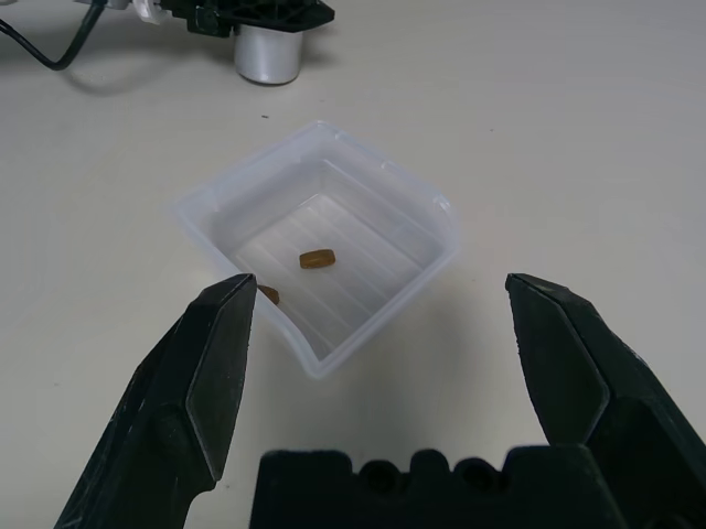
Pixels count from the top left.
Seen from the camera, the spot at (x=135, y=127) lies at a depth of 32.2 centimetres.
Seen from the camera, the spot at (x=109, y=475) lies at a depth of 6.3 centimetres.
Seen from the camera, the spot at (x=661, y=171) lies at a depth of 29.5 centimetres.
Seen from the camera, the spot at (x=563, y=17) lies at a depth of 44.8 centimetres.
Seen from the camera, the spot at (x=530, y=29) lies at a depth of 42.9 centimetres.
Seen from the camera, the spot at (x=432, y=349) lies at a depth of 21.2 centimetres.
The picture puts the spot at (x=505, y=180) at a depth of 28.8 centimetres.
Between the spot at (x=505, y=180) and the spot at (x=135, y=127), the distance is 27.0 centimetres.
